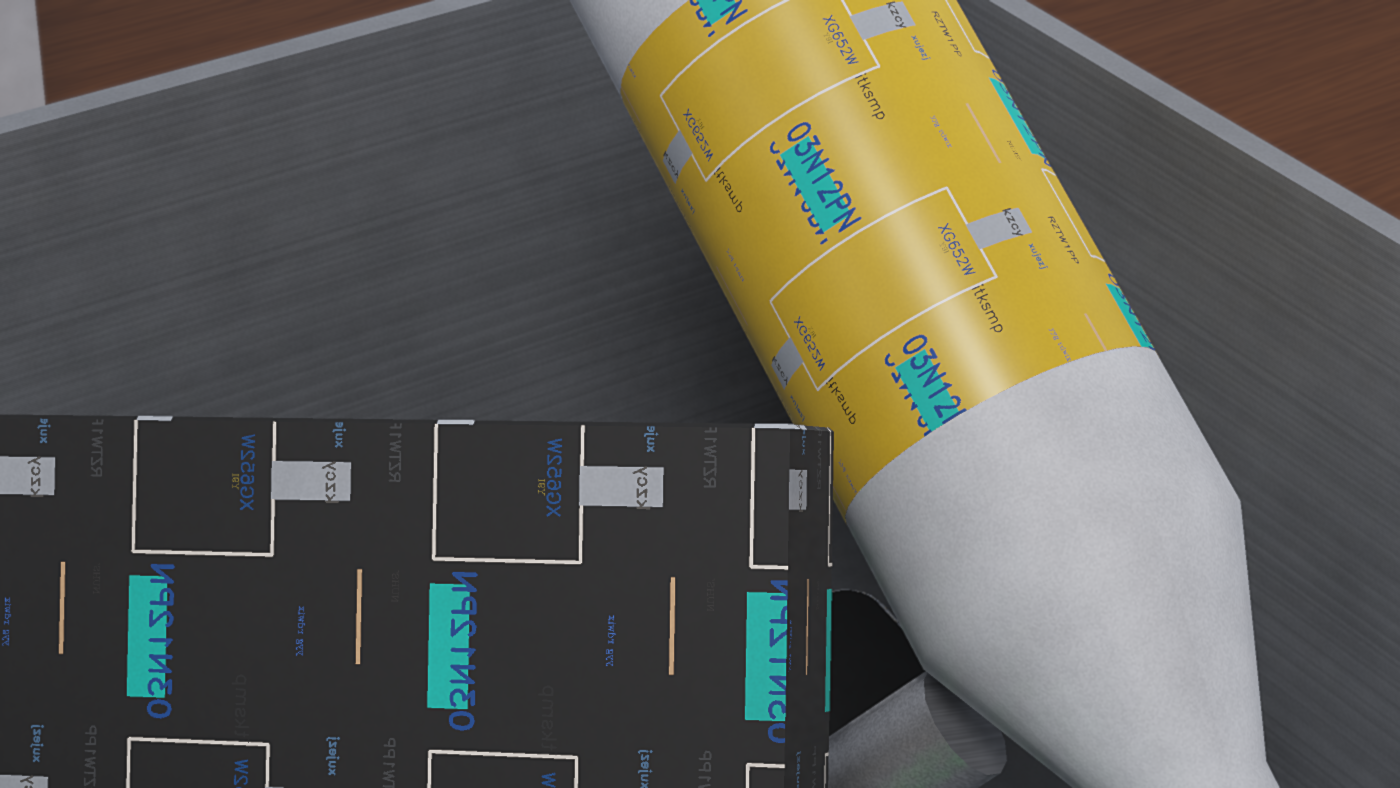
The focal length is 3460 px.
If I'm looking through this camera, how far away is pixel 1020,282?
71.7 cm.

If I'm looking through this camera, how far away is pixel 288,411?
89.1 cm.

If I'm looking through this camera, how far away is pixel 369,660?
67.5 cm.

